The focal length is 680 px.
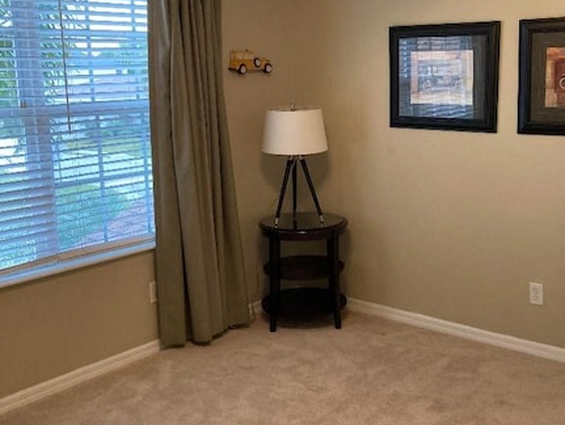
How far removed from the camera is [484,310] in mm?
3636

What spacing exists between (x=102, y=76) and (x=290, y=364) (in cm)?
170

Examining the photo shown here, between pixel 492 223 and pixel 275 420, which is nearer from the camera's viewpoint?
pixel 275 420

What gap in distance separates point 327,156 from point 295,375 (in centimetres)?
142

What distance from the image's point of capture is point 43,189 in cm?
317

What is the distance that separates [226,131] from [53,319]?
4.19 feet

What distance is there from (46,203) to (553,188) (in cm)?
241

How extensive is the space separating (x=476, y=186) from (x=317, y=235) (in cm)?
90

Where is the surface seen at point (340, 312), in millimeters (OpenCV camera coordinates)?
(335, 579, 3920)

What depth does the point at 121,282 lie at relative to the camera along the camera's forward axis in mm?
3510

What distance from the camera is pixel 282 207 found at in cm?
428

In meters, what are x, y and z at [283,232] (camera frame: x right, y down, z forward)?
(0.01, 0.11, 3.72)

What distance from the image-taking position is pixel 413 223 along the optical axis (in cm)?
384

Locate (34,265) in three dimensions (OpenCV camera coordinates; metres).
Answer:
(-1.12, 0.24, 3.18)

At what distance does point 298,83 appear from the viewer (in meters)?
4.19

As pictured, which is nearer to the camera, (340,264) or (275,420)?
(275,420)

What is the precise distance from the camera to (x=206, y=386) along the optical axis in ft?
10.8

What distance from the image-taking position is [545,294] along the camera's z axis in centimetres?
339

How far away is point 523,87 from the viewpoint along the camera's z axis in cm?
324

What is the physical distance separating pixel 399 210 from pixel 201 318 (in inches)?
49.7
